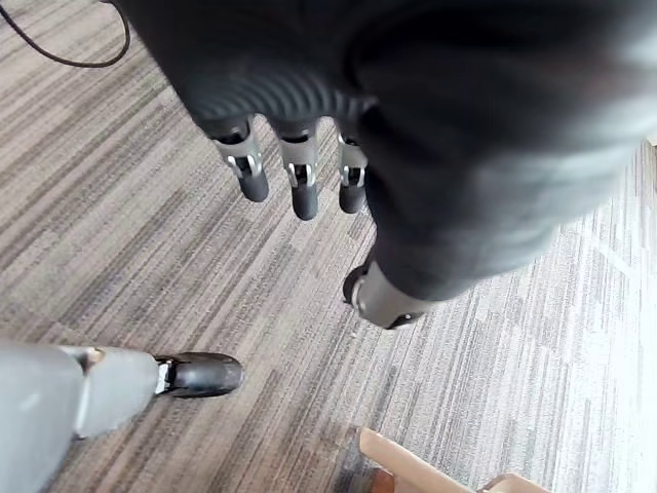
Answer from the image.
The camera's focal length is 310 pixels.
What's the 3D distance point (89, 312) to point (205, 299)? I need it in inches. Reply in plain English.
Going straight from point (89, 312) to point (205, 299) covers 6.3 inches.
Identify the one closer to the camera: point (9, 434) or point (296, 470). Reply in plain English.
Of point (296, 470) and point (9, 434), the one nearer the lens is point (9, 434).
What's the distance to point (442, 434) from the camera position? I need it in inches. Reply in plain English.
The z-distance from the camera to point (442, 434) is 25.8 inches.
